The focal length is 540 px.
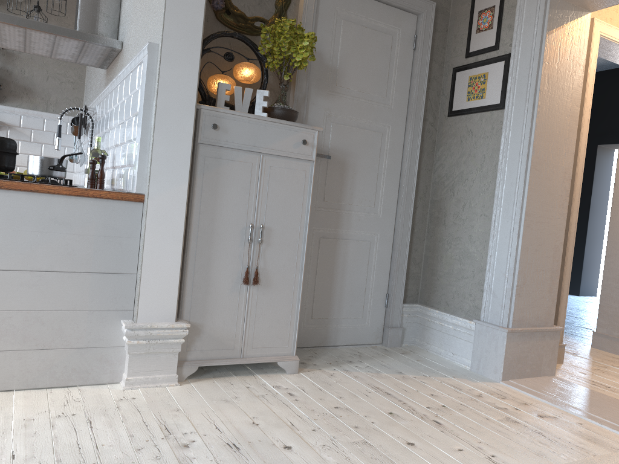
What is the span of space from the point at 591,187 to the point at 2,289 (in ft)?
25.2

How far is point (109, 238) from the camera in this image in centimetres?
232

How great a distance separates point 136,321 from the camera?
2.35 m

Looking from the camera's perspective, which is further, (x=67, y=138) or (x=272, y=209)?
(x=67, y=138)

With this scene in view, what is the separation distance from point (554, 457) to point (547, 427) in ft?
1.09

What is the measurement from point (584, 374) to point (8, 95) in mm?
5306

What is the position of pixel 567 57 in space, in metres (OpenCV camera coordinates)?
(1.35, -1.01, 3.09)

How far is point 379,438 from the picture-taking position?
2.09 m

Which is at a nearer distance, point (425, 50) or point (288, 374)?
point (288, 374)

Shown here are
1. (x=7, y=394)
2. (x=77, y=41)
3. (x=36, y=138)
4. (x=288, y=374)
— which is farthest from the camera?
(x=36, y=138)

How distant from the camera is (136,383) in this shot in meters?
2.36

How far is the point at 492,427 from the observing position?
7.66 feet

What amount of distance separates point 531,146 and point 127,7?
8.20 feet

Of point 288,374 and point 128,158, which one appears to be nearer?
point 128,158

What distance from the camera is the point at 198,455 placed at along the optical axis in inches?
71.1

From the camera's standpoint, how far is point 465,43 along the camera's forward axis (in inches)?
139

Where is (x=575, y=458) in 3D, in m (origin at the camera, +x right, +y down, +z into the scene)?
(0.96, 0.89, 2.11)

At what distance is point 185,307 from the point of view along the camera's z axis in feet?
8.21

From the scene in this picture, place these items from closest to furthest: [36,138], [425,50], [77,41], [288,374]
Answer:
[288,374] < [77,41] < [425,50] < [36,138]

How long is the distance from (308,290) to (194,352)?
36.1 inches

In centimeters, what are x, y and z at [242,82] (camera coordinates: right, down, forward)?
(-48, -79, 284)

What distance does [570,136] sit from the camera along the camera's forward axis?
3.16m

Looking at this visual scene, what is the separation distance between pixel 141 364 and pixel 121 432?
1.58 ft
